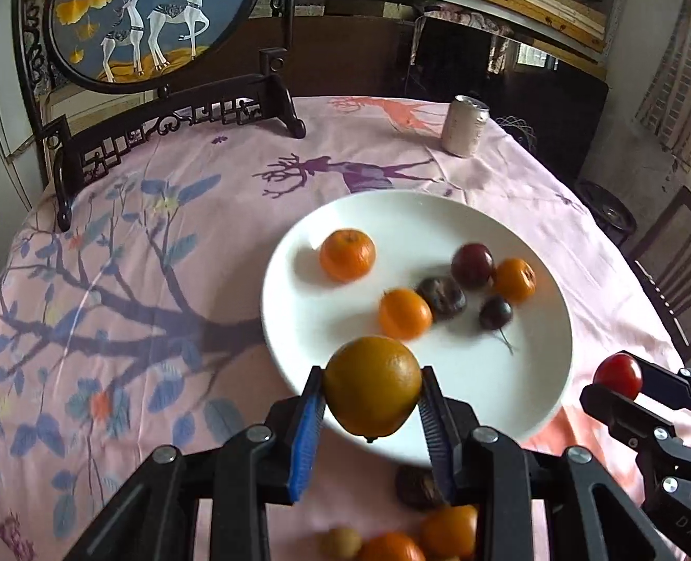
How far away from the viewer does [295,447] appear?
0.07 meters

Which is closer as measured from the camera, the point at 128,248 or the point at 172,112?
the point at 128,248

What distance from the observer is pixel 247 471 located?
0.06 meters

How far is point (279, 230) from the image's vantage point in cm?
30.2

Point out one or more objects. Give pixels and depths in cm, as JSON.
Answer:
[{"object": "dark passion fruit", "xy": [417, 488], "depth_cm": 15.8}, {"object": "white plate", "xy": [543, 379], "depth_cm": 20.7}]

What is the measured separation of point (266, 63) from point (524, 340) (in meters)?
0.50

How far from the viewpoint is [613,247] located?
1.110ft

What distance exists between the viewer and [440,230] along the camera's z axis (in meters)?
0.31

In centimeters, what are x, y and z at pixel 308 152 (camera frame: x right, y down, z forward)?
(-5.3, -17.6, 41.5)

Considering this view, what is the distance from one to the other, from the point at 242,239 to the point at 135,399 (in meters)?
0.17

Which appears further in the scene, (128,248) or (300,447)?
(128,248)

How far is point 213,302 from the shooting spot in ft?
0.82

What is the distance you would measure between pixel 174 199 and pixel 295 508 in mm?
334

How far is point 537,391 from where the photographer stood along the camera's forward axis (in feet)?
0.66

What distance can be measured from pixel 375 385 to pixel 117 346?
236 millimetres

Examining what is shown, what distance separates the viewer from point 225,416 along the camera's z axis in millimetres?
195

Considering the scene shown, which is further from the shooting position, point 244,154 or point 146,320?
point 244,154

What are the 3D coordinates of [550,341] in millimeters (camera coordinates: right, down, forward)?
(171, 51, 226)
